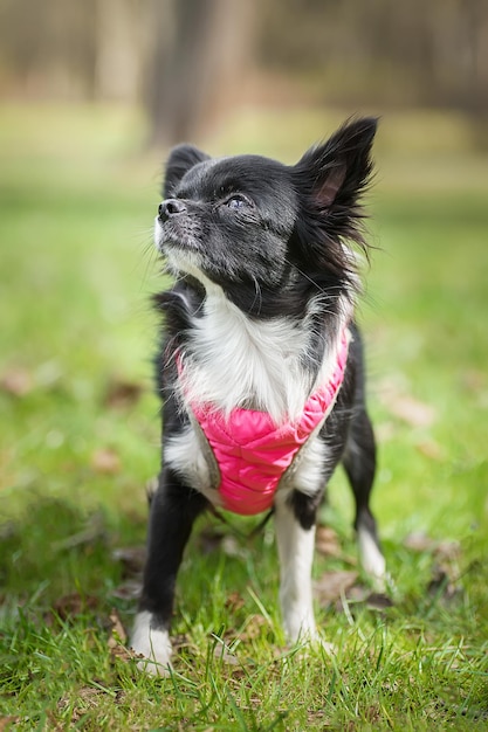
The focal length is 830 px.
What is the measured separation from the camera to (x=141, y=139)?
17953 millimetres

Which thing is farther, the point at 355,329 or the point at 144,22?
the point at 144,22

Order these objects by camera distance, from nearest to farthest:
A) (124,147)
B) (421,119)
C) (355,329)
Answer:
(355,329) → (124,147) → (421,119)

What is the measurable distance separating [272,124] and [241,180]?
21.4 metres

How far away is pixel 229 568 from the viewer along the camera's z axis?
3184 millimetres

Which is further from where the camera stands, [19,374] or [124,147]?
[124,147]

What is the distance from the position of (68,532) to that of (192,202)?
1592 millimetres

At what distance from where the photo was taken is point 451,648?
2615 millimetres

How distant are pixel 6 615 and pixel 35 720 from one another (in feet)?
1.99

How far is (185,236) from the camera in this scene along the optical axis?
250 centimetres

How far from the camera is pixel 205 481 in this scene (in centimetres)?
266

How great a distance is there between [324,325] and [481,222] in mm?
11022

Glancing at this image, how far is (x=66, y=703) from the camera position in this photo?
2.33 metres

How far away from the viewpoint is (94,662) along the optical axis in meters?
2.53

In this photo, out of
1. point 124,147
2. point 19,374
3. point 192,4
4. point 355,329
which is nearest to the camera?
point 355,329

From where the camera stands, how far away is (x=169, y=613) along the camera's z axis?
273cm

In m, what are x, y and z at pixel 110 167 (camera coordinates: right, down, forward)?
(-2.63, -3.91, 16.42)

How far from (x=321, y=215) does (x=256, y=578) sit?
1383 millimetres

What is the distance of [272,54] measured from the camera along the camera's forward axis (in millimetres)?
27125

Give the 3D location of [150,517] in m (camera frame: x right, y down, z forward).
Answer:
(-0.31, 0.51, 2.78)

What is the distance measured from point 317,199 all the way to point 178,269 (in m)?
0.51

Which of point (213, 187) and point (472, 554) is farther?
point (472, 554)

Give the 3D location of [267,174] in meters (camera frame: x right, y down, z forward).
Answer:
(0.07, -0.60, 2.61)
